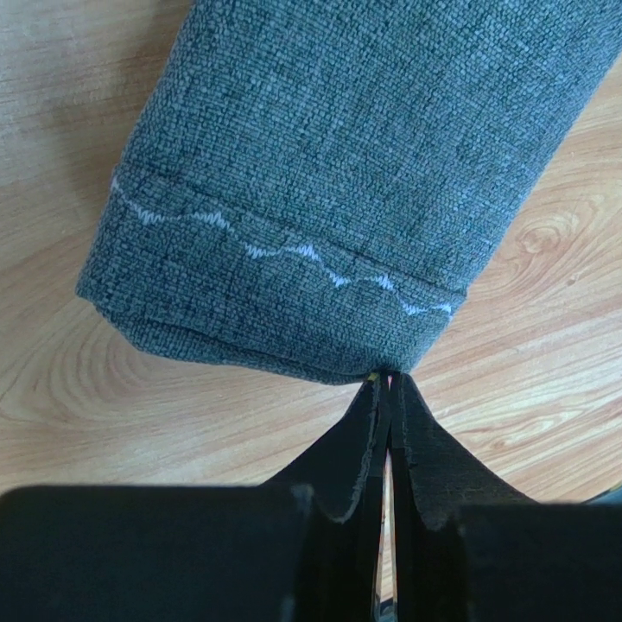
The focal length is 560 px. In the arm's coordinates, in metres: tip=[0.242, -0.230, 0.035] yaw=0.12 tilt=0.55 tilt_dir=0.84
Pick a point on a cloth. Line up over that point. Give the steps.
Cloth: at (352, 128)
Going straight down, the gripper lands at: (350, 334)
Gap right in the image ≈ -0.005 m
Gap up in the image ≈ 0.066 m
Image right, in the arm's axes = (cos(yaw), sin(yaw)) = (cos(0.12), sin(0.12)) = (0.993, 0.120)
Image up, in the arm's axes = (-sin(yaw), cos(yaw)) = (-0.120, 0.993)
Move = gap right × image right + gap up × image up = -0.005 × (0.993, 0.120) + 0.066 × (-0.120, 0.993) = (-0.013, 0.065) m
New position = tip + move = (0.242, -0.230) + (-0.013, 0.065) = (0.229, -0.165) m
Distance to move = √((-0.013)² + 0.065²) = 0.066 m
Lined up before the move (within 0.02 m)? 0.066 ≥ 0.02, so no
